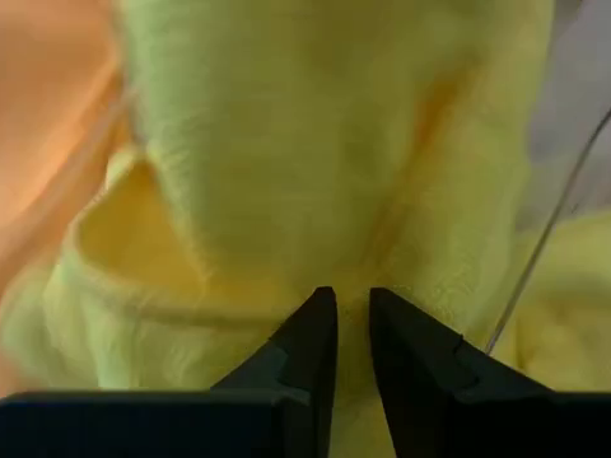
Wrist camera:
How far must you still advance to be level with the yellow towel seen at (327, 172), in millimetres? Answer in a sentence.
Depth-wise, along the approach, the yellow towel seen at (327, 172) lies in front of the fingers by 25 mm.
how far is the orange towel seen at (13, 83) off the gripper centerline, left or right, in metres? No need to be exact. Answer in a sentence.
Centering the tool tip on the orange towel seen at (13, 83) calls for a sideways translation of 0.18 m left.
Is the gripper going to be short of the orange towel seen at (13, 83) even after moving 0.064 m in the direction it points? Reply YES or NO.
YES.
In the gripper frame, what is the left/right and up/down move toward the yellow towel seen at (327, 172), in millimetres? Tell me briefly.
It's 7 mm left and 30 mm up.
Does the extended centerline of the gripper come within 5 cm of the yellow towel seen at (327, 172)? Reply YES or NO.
YES.
